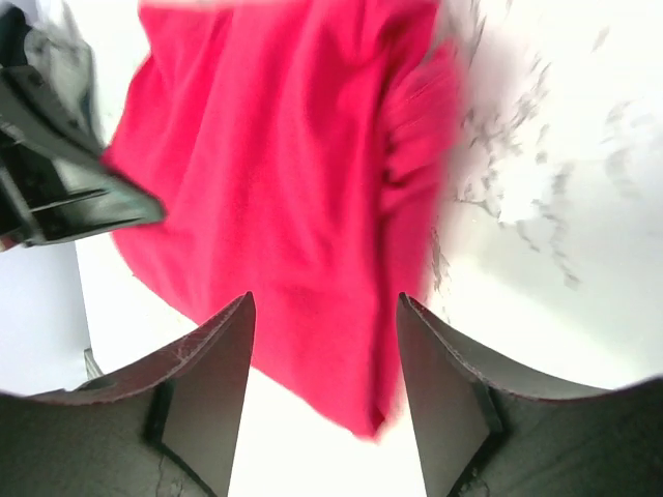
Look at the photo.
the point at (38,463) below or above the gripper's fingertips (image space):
below
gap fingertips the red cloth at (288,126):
90 mm
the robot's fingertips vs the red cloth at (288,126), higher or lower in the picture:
lower
